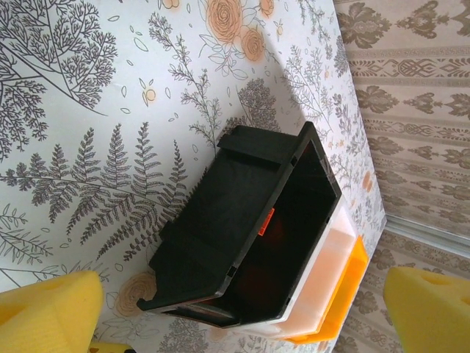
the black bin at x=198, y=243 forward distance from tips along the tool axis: 3.8 in
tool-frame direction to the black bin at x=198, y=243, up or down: down
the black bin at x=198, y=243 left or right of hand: left
